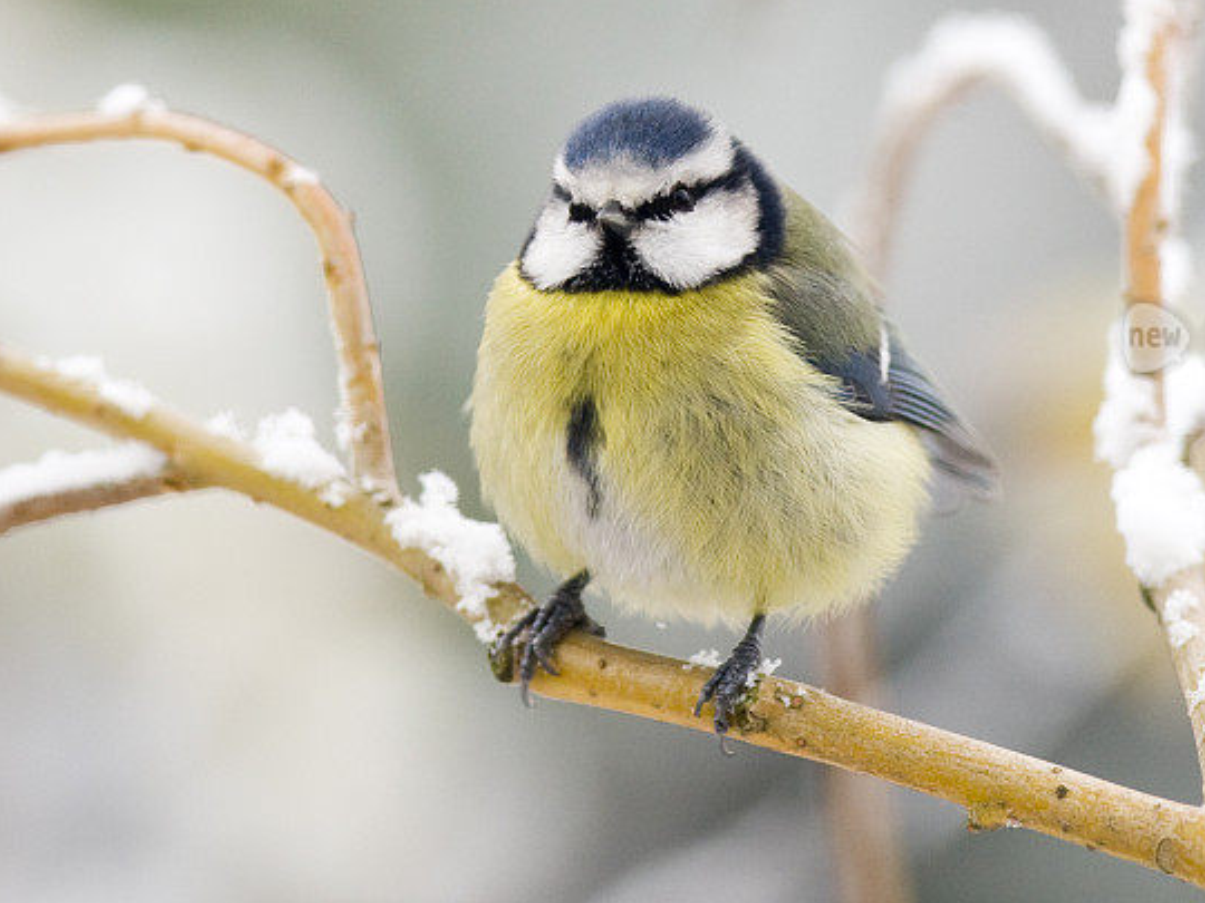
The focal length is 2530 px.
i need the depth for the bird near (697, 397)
30.5 centimeters or so.
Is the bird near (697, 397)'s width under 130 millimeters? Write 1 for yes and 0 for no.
1
